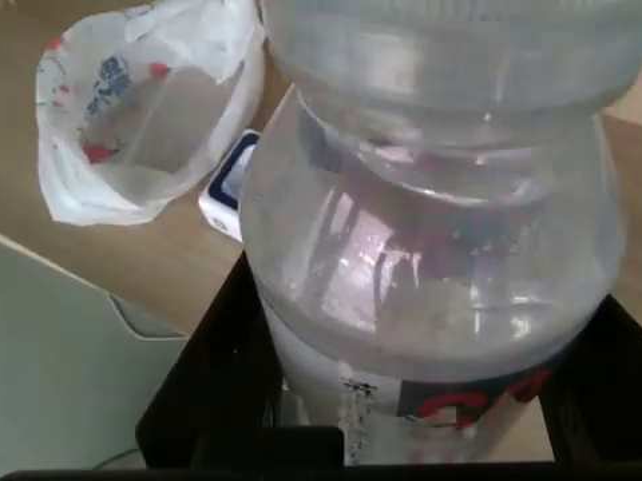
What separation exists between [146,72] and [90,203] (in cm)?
24.4

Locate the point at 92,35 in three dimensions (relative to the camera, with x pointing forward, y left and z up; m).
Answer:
(0.576, 0.286, 0.259)

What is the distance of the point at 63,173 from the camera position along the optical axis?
504 mm

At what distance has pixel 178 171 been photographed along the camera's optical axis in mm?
551

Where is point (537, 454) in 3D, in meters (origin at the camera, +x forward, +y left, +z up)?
(0.393, -0.202, -0.201)

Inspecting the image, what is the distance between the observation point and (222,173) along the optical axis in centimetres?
50.7

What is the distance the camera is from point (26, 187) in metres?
0.619

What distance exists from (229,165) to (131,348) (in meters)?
0.949

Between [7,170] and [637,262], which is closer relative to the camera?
[637,262]

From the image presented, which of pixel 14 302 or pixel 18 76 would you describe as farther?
pixel 14 302

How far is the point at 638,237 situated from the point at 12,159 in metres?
0.815

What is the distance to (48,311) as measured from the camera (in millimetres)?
1361

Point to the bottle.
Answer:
(434,254)

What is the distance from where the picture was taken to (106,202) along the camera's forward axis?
492mm

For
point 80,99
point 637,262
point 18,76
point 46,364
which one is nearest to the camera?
point 637,262

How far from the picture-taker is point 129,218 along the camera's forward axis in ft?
1.750

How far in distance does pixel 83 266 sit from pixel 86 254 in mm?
16

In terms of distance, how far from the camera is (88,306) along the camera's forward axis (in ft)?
4.401
